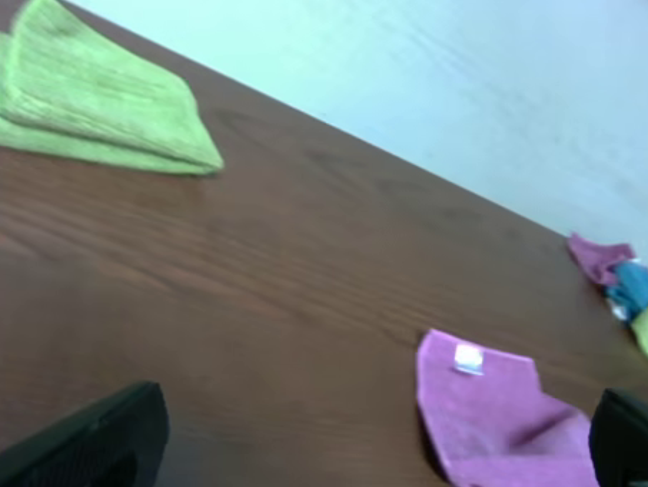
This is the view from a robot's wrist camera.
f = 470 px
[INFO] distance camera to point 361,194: 0.54 metres
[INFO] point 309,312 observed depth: 0.36 metres
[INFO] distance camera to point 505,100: 0.67 metres
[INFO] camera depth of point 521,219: 0.77 metres
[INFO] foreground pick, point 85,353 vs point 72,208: point 85,353
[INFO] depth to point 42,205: 0.31 metres
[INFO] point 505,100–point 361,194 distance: 0.31 metres
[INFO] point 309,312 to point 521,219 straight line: 0.55 metres
